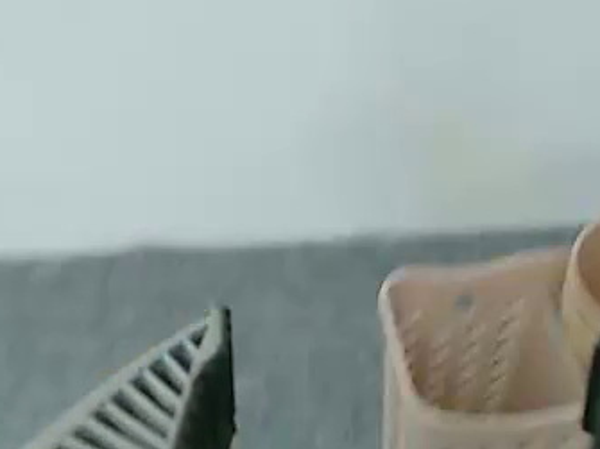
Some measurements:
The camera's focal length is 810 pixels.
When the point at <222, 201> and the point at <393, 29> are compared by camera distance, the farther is the point at <222, 201>.
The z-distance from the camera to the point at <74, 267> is 57.6 cm.
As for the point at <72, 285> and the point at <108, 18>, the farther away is the point at <72, 285>.
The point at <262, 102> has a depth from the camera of 51.5 cm.
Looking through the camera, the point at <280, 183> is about 56.4 cm away.
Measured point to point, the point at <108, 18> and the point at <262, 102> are 10.6 cm apart.
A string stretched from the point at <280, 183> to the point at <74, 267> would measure 15.7 cm.
